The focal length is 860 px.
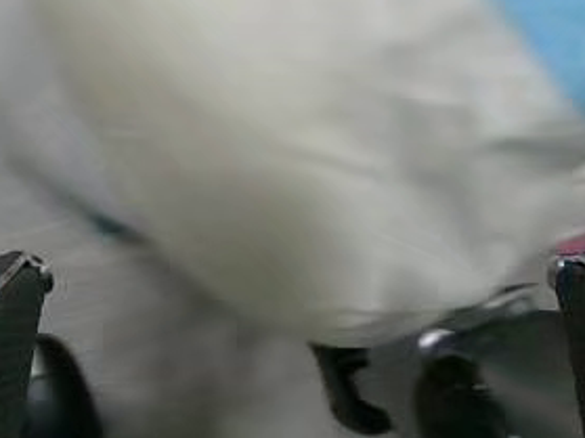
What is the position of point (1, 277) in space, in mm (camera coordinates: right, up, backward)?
(-34, -7, -98)

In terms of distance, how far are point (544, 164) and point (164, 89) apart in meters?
0.10

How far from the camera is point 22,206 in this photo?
627 millimetres

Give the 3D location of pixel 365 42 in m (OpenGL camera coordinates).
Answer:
(0.016, 0.040, -0.191)

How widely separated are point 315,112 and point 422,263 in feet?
0.17

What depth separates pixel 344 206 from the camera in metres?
0.21

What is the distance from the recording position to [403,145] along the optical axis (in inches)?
7.92

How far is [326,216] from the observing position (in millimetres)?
216

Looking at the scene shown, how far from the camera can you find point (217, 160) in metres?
0.22

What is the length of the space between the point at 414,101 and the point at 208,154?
0.06m

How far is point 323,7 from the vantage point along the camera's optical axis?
0.19m

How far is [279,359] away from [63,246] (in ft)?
0.67

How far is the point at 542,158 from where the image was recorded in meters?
0.21

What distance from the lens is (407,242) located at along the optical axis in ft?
0.71

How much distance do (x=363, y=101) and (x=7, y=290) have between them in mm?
115

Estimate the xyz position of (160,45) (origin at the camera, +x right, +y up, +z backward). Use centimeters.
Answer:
(-3.2, 4.3, -20.6)

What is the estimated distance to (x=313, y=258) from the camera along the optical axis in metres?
0.23
